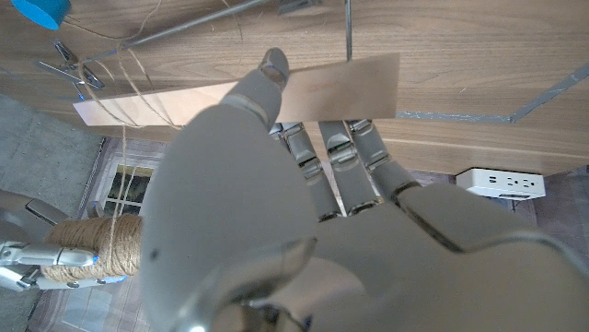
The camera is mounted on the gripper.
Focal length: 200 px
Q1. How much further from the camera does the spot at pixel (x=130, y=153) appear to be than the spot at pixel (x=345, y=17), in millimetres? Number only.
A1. 582

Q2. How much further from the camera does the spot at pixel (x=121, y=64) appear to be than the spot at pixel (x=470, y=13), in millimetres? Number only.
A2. 173

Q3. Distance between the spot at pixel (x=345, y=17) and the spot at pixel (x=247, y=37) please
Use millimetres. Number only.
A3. 127

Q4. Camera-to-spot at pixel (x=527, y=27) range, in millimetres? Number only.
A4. 201

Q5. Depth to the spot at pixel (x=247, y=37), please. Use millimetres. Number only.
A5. 272

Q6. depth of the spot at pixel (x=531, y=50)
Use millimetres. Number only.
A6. 220

